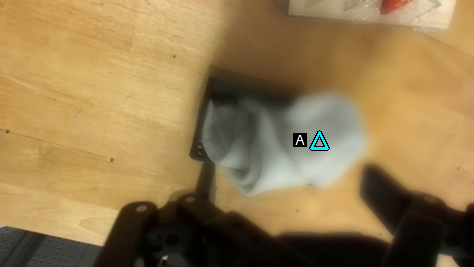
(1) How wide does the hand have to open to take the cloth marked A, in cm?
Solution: 7.2 cm
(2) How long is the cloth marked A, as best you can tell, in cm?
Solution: 14.2 cm
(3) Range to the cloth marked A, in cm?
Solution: 23.6 cm
